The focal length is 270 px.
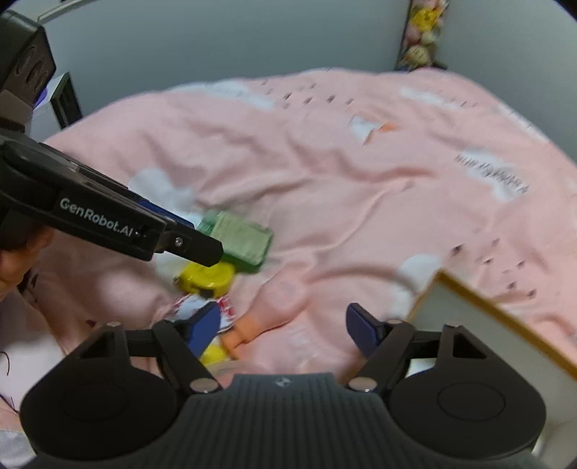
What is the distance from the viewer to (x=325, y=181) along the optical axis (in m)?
0.336

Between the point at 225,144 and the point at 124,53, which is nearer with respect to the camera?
the point at 225,144

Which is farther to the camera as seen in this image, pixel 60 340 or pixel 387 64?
pixel 387 64

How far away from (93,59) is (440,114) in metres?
1.261

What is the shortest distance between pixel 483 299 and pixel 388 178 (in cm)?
23.5

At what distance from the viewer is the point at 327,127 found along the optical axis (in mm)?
396

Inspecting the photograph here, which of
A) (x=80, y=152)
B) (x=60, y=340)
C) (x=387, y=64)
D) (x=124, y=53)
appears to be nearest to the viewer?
(x=60, y=340)

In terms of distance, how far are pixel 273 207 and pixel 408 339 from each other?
258 millimetres

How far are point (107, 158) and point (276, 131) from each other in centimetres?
22.2

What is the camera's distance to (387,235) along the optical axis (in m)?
0.301

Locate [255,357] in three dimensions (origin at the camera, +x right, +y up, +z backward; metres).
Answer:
(-0.028, -0.112, -0.249)

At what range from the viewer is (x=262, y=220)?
31.5cm

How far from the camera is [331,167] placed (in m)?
0.359

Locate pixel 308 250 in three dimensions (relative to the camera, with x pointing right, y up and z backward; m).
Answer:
(0.028, -0.008, -0.310)

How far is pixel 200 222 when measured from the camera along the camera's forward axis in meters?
0.287

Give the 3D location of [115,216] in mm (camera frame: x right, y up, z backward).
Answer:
(-76, 12, -105)

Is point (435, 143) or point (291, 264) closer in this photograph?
point (291, 264)

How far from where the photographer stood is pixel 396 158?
383 mm

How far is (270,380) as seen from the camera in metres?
0.056

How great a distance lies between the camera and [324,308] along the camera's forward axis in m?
0.276

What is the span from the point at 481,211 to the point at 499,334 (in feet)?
0.906

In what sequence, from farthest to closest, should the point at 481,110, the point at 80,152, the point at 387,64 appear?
the point at 387,64 → the point at 481,110 → the point at 80,152

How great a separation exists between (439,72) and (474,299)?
109.3 centimetres
